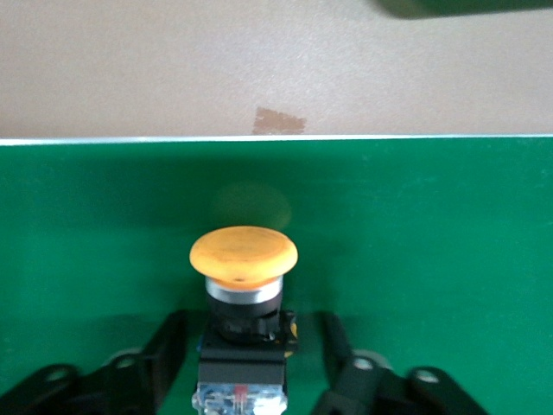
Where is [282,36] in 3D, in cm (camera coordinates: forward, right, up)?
(18.5, 0.2, 9.6)

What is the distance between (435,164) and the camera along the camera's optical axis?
0.133m

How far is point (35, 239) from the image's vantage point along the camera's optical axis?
0.446 ft

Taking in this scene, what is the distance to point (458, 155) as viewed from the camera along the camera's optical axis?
0.133 metres

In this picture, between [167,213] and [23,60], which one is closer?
[167,213]

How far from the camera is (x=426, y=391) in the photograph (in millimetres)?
97

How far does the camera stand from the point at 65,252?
138 mm

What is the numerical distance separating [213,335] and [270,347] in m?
0.022

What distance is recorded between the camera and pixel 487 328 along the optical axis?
0.499 ft

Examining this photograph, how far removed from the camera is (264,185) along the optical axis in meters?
0.133

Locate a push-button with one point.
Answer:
[243,299]

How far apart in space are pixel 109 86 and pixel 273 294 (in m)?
0.153

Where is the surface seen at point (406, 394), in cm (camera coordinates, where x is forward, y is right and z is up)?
(10.3, 4.0, -5.8)

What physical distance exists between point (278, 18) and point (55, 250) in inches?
6.29

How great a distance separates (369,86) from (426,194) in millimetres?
86

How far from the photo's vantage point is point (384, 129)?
0.651ft

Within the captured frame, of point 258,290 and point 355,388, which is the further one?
point 258,290

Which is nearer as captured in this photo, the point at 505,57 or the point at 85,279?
the point at 85,279
